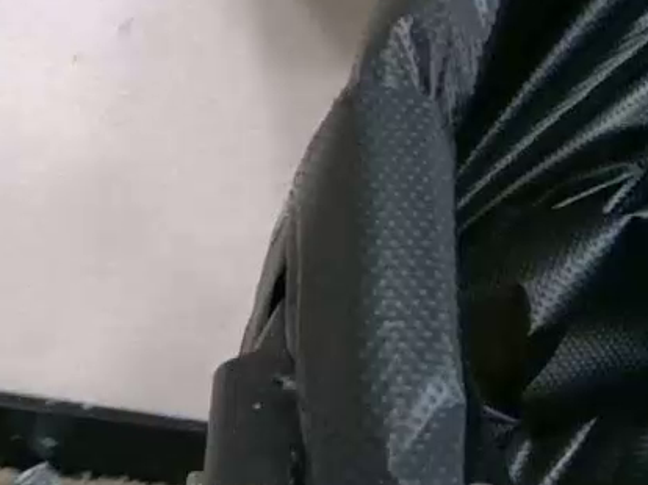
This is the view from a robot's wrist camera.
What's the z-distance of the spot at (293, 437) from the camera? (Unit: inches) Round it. Close to 5 inches.
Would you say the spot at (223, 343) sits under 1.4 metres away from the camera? yes
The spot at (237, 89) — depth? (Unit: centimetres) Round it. About 49 centimetres from the camera.
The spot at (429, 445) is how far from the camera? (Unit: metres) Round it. It's 0.10 metres away.
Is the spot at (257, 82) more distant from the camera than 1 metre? no
